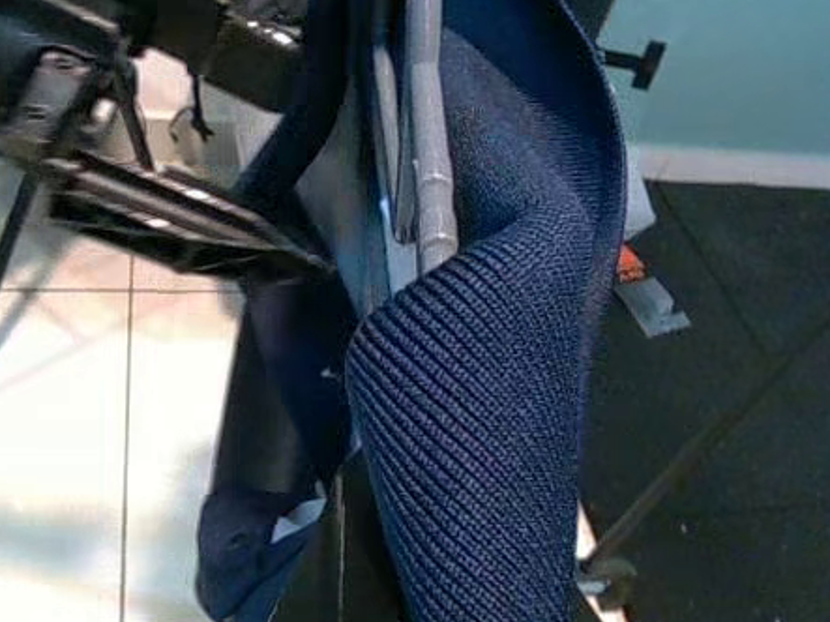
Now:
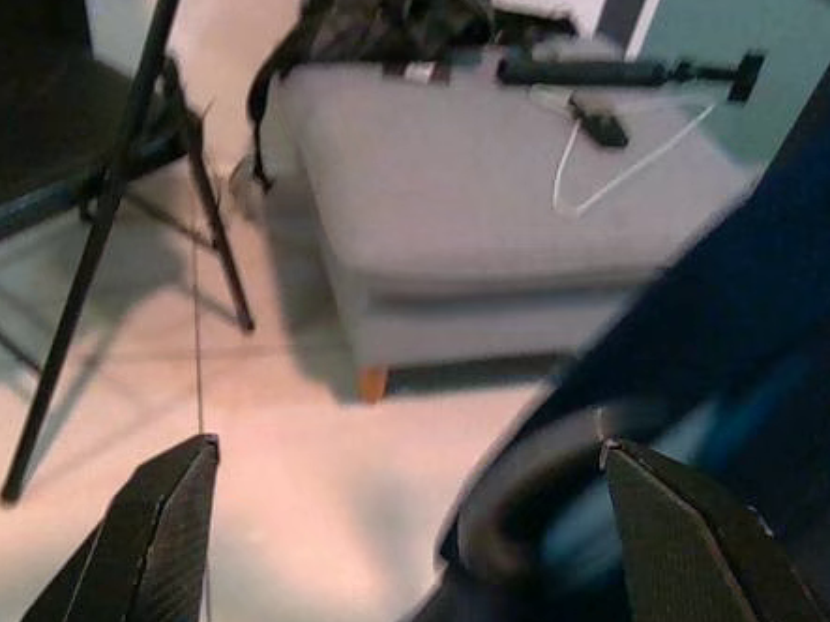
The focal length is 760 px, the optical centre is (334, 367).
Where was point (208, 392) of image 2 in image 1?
[139, 322]
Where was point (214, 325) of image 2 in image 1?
[148, 261]
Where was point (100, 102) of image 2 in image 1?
hidden
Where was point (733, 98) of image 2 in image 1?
[637, 84]
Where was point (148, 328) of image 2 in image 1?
[85, 261]
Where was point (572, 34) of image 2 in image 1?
hidden
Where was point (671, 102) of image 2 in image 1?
hidden
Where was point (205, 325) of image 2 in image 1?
[139, 260]
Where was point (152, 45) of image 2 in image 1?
hidden
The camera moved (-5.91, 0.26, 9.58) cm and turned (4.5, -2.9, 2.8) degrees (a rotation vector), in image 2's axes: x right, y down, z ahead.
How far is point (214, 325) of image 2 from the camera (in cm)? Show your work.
Match in image 1: (148, 261)
Lens distortion: small
Without the rotation = (148, 261) rotated by (-4.5, 2.9, -2.8) degrees = (186, 330)
Shift in x = 186 - 214 = -28 px
Pixels from centre = 186 - 334 = -148 px
Depth = (focal length · move right - pixels from centre · move ahead) / shift = (760 · (-5.91) - (-148) · 9.58) / (-28) = (-4491.6 - (-1417.84)) / (-28) = -3073.76 / (-28) = 109.8 cm
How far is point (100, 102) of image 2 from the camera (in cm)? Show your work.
Match in image 1: hidden, so can't triangulate
Depth by eye ≈ 84.6 cm
